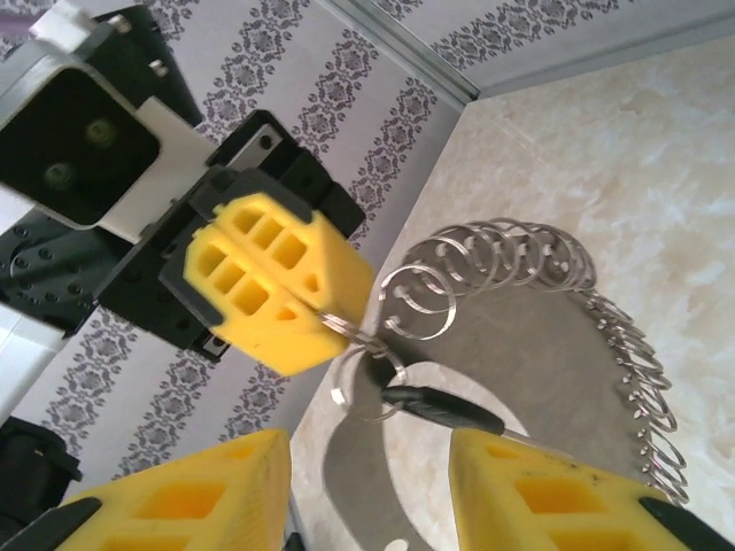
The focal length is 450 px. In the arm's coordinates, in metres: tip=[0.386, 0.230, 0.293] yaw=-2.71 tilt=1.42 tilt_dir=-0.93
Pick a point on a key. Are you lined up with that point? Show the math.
Key: at (443, 409)
Where the gripper would land if it went straight down: right of the image
Error right in the image ≈ -0.005 m
Error up in the image ≈ 0.023 m
Image right, in the arm's axes = (cos(yaw), sin(yaw)) = (cos(-2.71), sin(-2.71)) = (-0.908, -0.418)
Image up, in the arm's axes = (-sin(yaw), cos(yaw)) = (0.418, -0.908)
Move = error right × image right + error up × image up = -0.005 × (-0.908, -0.418) + 0.023 × (0.418, -0.908) = (0.014, -0.019) m
New position = tip + move = (0.386, 0.230) + (0.014, -0.019) = (0.400, 0.211) m
Length of the move = √(0.014² + (-0.019)²) = 0.024 m
Lined up (within 0.02 m)? 0.024 ≥ 0.02, so no
